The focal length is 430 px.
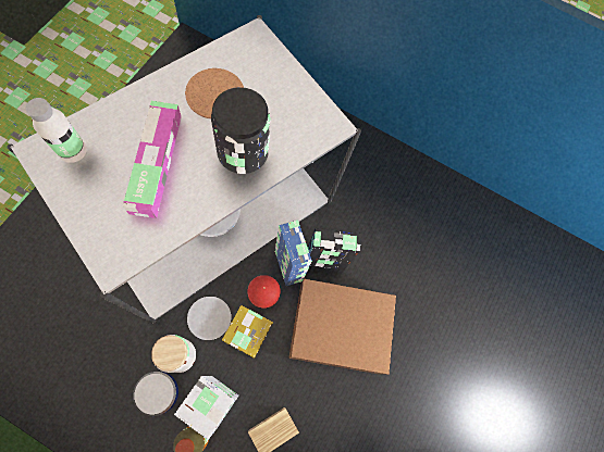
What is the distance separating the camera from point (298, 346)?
869mm

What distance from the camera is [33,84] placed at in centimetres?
184.7

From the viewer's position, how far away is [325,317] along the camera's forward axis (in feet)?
2.932

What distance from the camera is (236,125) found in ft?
1.959

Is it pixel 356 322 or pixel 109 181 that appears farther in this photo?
pixel 356 322

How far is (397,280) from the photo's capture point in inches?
39.59

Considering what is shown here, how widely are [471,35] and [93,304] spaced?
3.042 feet

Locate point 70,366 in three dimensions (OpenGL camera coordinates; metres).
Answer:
(-0.483, -0.294, -0.871)

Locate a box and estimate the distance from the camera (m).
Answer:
[333,248], 0.851 m

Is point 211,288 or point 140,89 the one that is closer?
point 140,89

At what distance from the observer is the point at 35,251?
0.943 metres

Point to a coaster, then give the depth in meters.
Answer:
(209, 318), 0.928 meters

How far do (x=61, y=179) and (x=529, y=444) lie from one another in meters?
1.050

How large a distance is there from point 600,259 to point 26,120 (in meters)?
2.096

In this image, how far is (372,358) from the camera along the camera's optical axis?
876 mm

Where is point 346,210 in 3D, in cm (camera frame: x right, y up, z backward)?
(10.9, 3.8, -105.3)

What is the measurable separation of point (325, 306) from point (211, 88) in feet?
1.594

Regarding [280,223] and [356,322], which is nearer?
[356,322]

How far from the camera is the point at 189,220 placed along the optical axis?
2.199 ft
